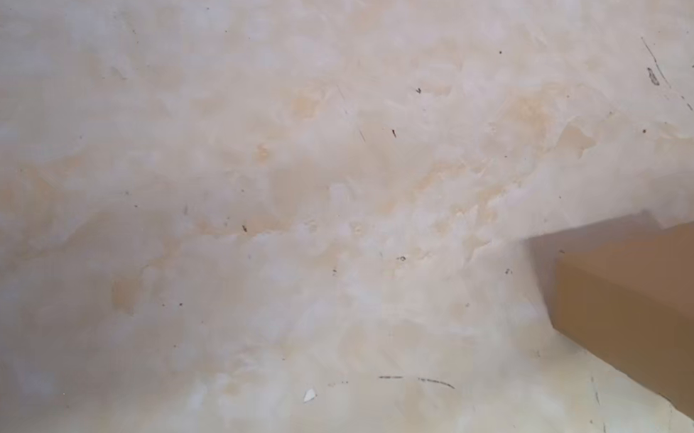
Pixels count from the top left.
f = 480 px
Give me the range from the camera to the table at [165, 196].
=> 30.9 centimetres.
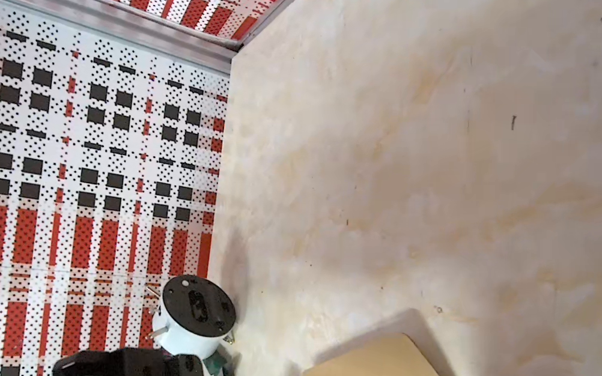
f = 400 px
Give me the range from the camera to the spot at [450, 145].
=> 23.7 centimetres.
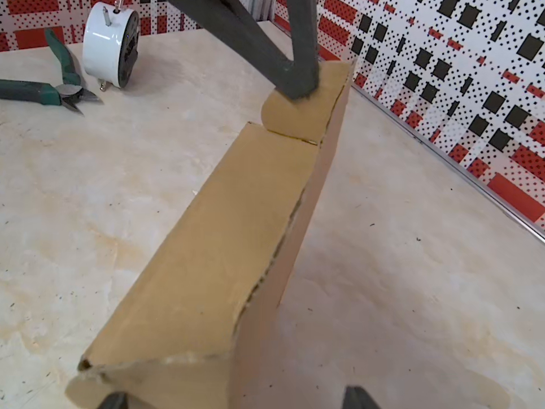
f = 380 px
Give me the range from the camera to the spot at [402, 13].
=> 55.7 centimetres.
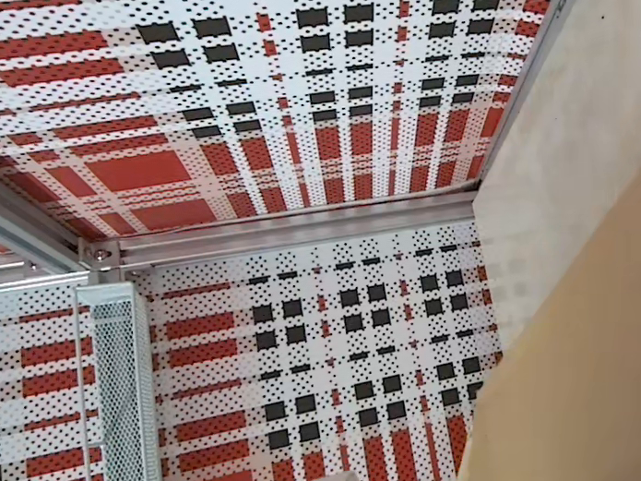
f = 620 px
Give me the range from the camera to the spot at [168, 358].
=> 81.8 centimetres.
